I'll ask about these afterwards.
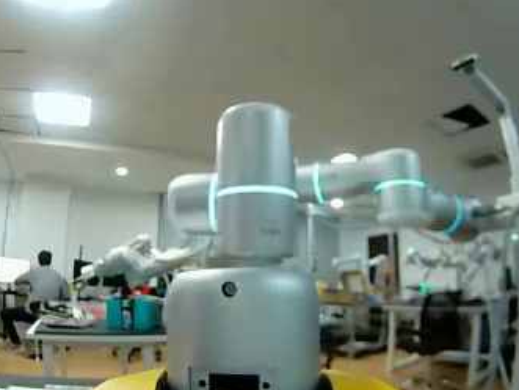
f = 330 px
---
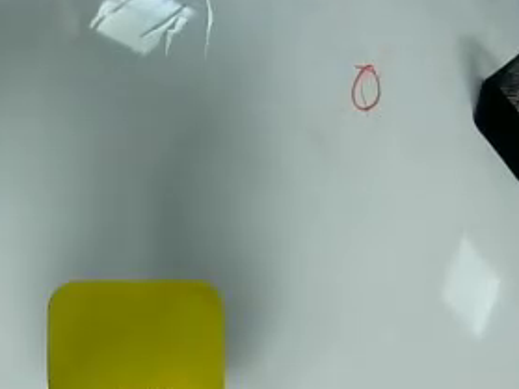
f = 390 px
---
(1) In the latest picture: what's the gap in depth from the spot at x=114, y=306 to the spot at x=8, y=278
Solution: about 0.2 ft
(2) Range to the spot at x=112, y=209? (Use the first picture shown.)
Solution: about 15.3 ft
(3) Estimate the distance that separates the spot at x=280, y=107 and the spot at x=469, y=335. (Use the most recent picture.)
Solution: about 0.6 ft
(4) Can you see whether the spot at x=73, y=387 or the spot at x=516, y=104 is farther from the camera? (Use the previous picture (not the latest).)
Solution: the spot at x=516, y=104
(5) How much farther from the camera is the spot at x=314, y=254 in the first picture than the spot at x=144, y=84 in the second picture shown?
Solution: 16.9 ft
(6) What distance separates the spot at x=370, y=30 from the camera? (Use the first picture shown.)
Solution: about 6.6 ft
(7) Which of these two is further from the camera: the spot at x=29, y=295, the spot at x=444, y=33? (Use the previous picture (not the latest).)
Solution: the spot at x=29, y=295
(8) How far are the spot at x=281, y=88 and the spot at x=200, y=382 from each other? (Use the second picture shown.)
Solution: about 0.6 ft
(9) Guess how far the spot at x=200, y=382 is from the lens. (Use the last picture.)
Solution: about 0.3 ft
